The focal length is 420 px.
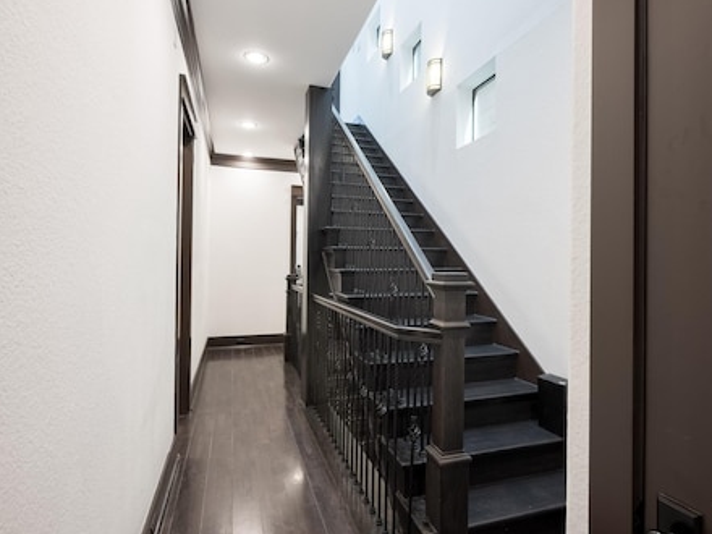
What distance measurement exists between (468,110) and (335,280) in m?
1.92

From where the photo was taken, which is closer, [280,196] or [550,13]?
[550,13]

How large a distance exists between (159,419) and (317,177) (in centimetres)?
224

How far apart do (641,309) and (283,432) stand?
303 cm

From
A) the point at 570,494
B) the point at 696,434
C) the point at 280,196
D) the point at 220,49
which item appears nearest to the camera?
the point at 696,434

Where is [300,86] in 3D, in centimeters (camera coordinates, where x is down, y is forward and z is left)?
(-158, 369, 48)

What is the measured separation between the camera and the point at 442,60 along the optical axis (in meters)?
3.90

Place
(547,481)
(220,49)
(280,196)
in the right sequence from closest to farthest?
(547,481) → (220,49) → (280,196)

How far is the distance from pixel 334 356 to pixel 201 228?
247 centimetres

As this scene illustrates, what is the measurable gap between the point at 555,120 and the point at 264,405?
3216 mm

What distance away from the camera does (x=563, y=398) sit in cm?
232

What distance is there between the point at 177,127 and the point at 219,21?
0.80 m

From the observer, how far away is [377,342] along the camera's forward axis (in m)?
2.33

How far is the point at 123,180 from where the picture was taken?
56.5 inches

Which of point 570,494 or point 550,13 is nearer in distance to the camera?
point 570,494

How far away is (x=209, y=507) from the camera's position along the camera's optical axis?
7.52 ft

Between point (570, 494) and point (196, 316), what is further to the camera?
point (196, 316)

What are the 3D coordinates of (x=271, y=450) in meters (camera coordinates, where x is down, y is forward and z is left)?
(1.25, 2.95, 0.57)

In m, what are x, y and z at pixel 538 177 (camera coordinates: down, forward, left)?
(-0.58, 2.66, -1.18)

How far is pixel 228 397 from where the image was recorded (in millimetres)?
4061

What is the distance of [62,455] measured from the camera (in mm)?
970

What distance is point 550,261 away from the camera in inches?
101

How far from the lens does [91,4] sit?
1074mm
